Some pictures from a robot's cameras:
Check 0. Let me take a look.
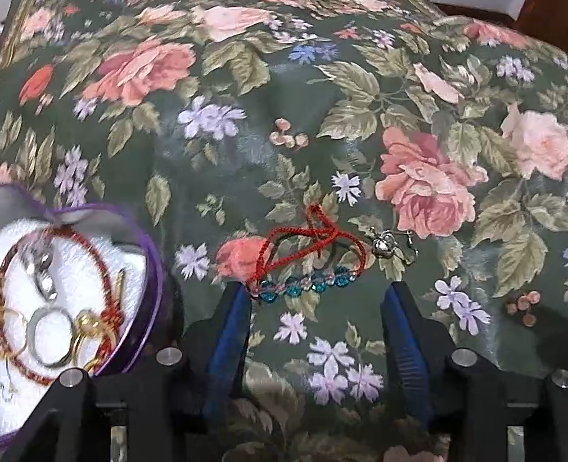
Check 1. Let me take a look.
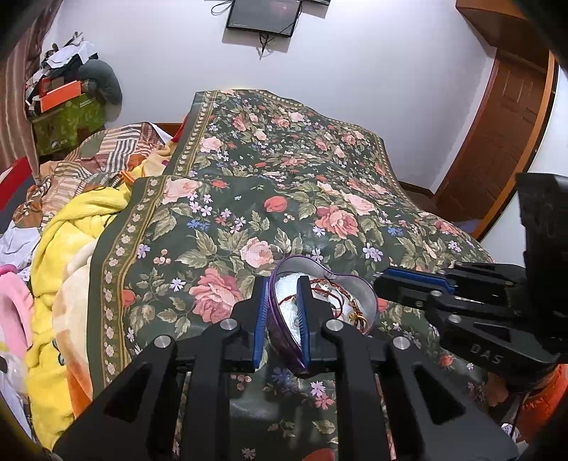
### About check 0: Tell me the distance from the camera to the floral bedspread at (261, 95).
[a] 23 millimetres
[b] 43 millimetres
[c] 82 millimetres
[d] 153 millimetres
d

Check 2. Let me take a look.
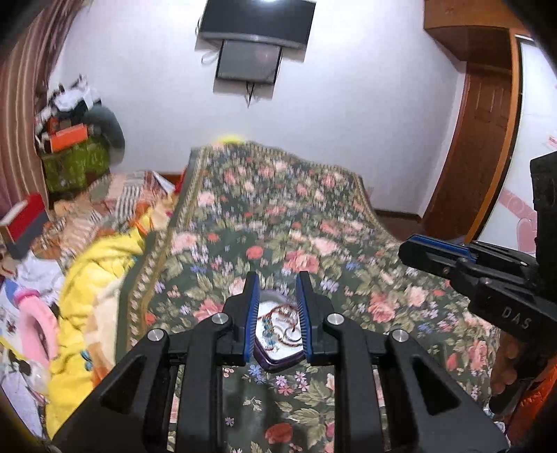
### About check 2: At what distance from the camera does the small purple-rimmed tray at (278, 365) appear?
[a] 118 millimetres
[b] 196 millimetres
b

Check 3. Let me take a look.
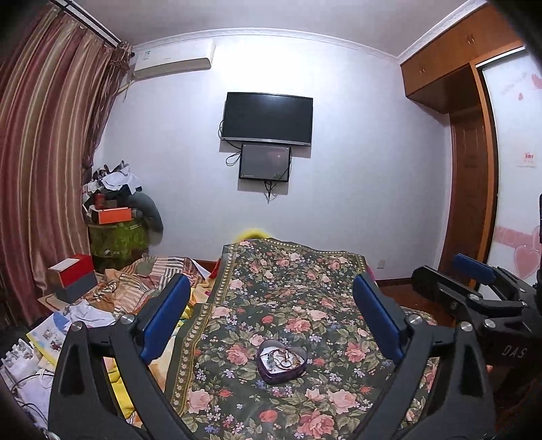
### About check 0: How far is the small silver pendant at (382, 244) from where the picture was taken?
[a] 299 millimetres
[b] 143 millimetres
b

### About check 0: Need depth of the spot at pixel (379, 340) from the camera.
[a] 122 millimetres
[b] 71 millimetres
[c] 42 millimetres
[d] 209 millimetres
a

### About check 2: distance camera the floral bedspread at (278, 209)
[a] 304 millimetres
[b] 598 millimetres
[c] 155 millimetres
b

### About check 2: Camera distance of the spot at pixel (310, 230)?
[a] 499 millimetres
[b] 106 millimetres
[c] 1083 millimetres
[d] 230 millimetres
a

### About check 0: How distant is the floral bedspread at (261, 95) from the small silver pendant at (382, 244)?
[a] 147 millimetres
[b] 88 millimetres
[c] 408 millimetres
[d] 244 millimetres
b

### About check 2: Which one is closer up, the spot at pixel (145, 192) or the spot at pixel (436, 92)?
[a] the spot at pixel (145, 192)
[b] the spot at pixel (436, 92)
a

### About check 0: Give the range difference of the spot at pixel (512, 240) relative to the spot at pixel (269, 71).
-31 millimetres.

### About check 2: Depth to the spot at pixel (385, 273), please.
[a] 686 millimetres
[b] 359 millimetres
b

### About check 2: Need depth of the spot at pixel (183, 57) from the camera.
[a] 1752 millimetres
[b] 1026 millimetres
b

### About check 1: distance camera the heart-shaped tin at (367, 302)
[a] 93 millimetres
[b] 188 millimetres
b

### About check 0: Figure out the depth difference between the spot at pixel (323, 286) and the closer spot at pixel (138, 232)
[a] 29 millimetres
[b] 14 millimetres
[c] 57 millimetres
a

